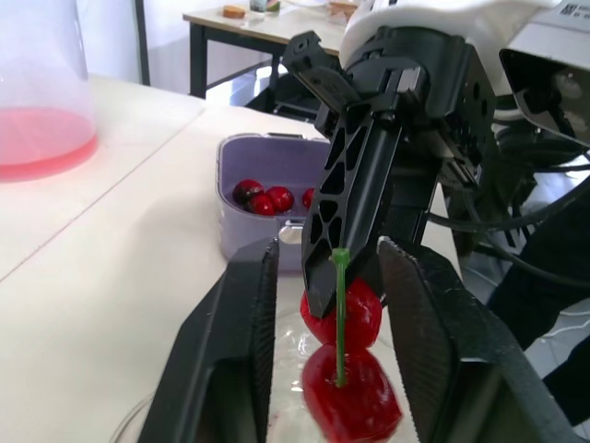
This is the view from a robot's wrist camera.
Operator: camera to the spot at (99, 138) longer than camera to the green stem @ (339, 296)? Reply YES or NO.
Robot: YES
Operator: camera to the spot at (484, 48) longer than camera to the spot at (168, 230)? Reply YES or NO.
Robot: NO
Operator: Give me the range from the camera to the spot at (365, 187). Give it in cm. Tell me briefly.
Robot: Looking through the camera, the spot at (365, 187) is about 11.1 centimetres away.
